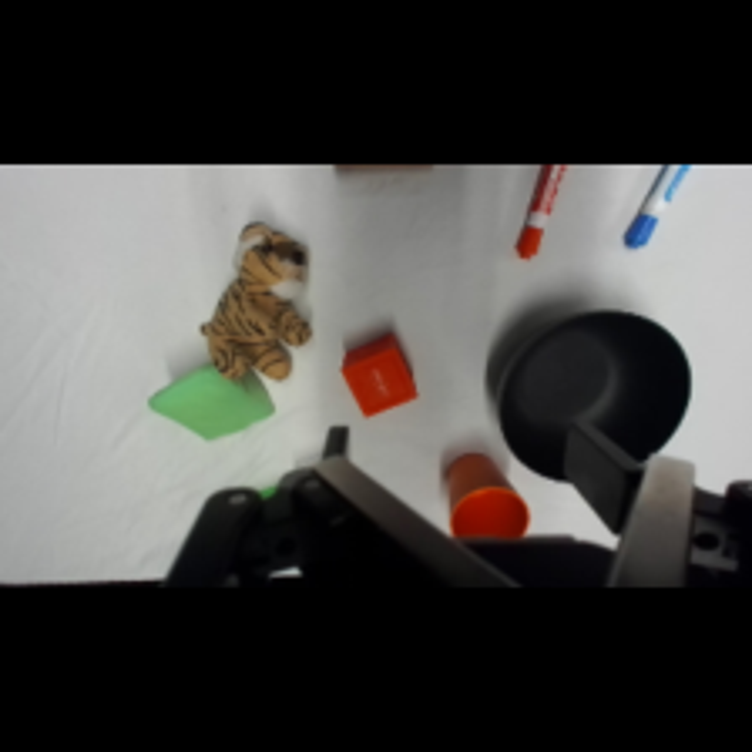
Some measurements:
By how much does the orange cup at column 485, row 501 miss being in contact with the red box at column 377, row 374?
103 millimeters
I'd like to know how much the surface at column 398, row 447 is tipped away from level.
0 deg
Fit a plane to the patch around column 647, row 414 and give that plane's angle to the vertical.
25 deg
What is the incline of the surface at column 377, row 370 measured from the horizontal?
2 deg
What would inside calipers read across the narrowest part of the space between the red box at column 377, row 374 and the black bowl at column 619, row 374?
76 millimeters
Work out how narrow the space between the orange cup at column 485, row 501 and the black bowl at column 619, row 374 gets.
21 millimeters
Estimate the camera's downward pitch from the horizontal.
71 deg
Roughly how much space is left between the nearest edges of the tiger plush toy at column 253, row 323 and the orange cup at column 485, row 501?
201 millimeters
